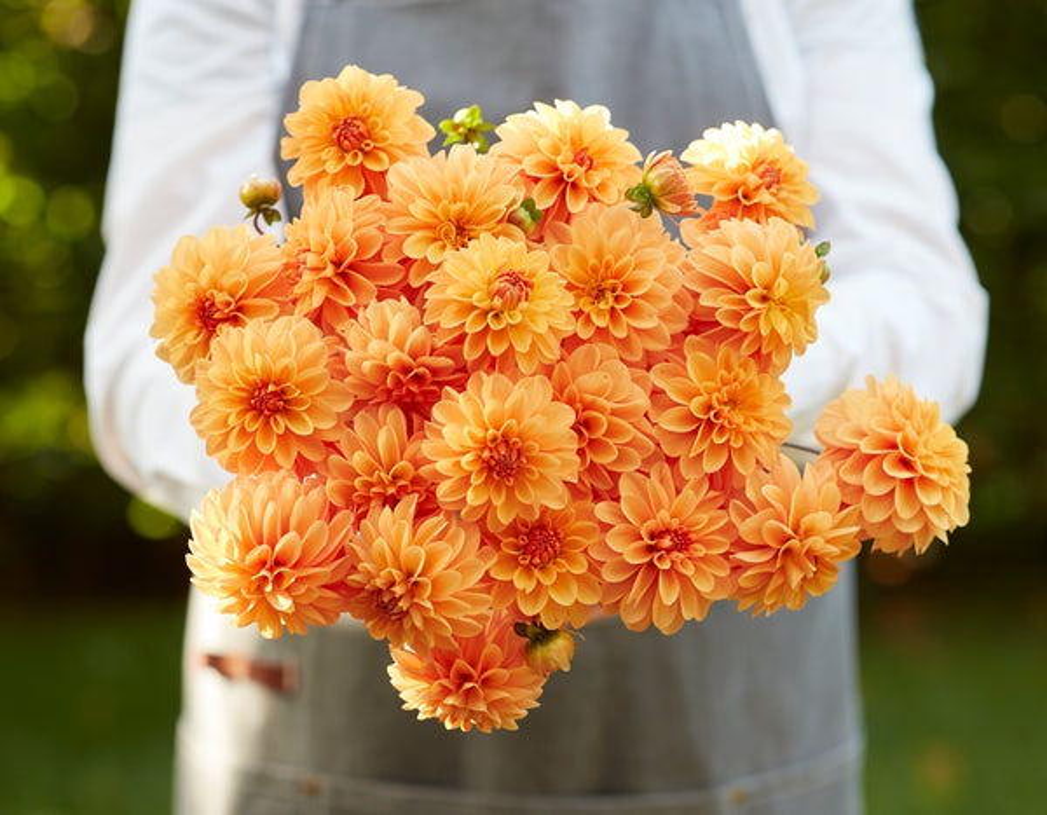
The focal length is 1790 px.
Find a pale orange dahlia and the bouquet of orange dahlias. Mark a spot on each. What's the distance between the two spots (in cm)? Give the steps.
Pale orange dahlia: at (897, 465), depth ≈ 88.5 cm
Bouquet of orange dahlias: at (522, 395), depth ≈ 82.7 cm
Difference across the image ≈ 18.9 cm
Depth difference = 88.5 - 82.7 = 5.8 cm
Distance = √(difference across the image² + depth difference²) = √(18.9² + 5.8²) = 19.8 cm
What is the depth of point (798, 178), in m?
0.938
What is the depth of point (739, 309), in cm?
86.8
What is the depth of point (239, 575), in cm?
84.1
